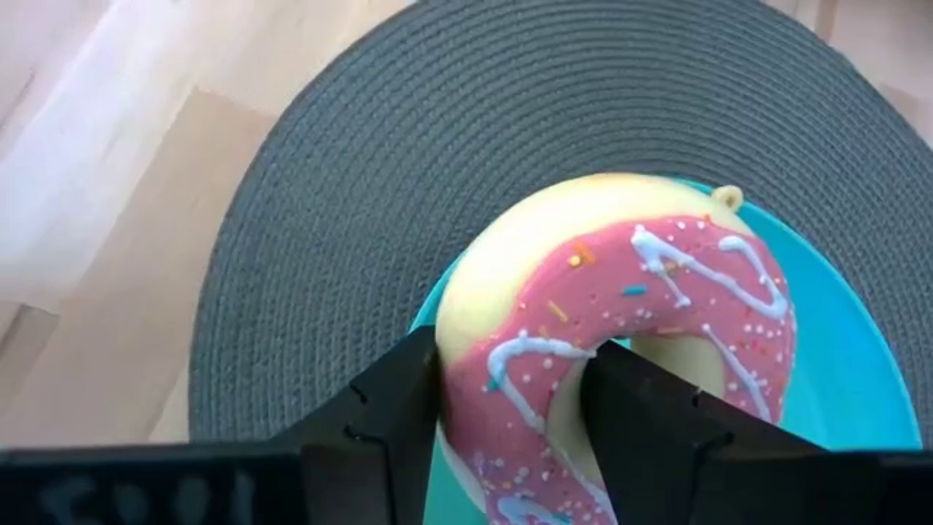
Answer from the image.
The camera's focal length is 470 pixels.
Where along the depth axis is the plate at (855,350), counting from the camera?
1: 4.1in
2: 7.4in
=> 2: 7.4in
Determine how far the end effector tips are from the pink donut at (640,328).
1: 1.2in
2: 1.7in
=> 1: 1.2in
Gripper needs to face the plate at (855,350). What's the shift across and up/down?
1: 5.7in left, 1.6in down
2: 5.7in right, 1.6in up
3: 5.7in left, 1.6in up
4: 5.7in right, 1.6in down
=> 4: 5.7in right, 1.6in down
